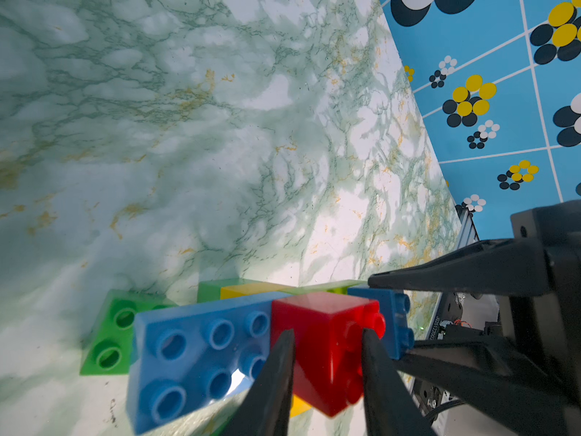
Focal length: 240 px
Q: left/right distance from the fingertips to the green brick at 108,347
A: Left 10 centimetres.
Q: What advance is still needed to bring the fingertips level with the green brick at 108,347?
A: 1 centimetre.
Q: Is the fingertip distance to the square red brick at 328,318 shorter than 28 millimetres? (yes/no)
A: Yes.
